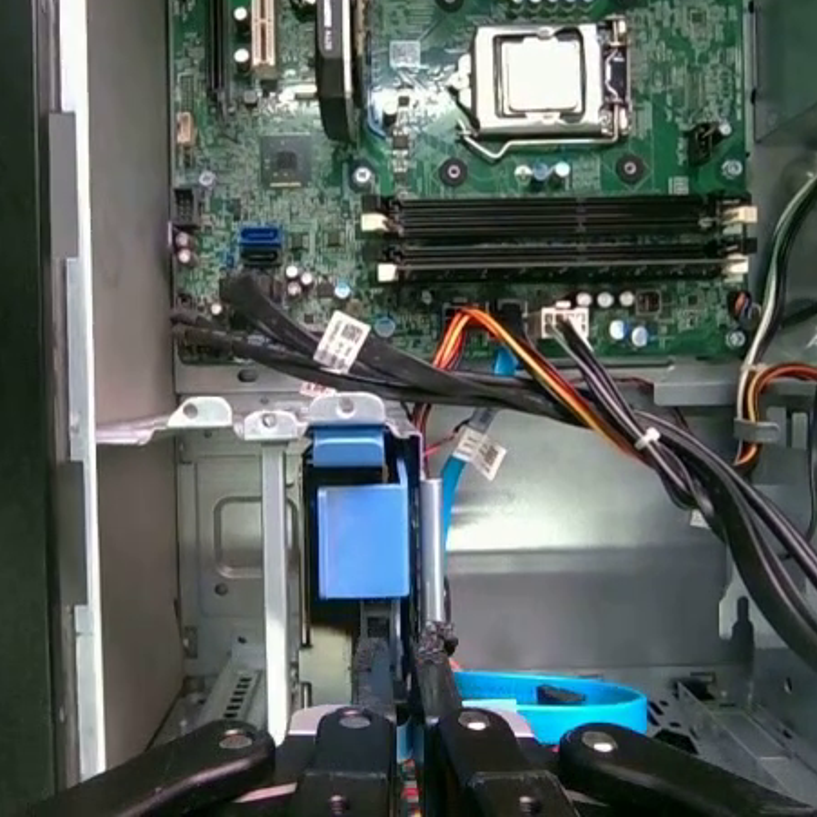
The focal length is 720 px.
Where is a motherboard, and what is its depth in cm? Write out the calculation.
Pixel: (422, 133)
Edge pixels: (173, 153), (745, 153)
Apparent span = 745 − 173 = 572 px
Physical span ≈ 24.5 cm
Distance from the camera = focal length × physical span ÷ apparent span = 720 × 24.5 ÷ 572 = 30.8 cm
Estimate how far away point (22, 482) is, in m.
0.151
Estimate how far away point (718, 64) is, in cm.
30.4
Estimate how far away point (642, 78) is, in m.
0.305
